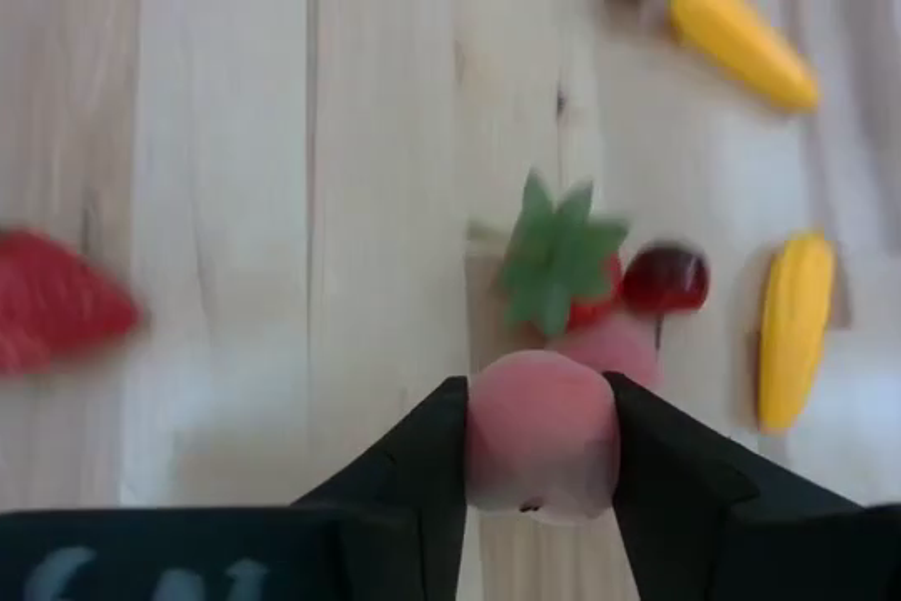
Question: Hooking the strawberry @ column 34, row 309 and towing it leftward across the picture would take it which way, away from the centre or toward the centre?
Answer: away from the centre

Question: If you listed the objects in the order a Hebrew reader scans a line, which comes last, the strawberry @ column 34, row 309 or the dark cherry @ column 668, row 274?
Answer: the strawberry

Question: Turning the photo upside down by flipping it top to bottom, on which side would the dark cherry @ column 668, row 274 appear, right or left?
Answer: right

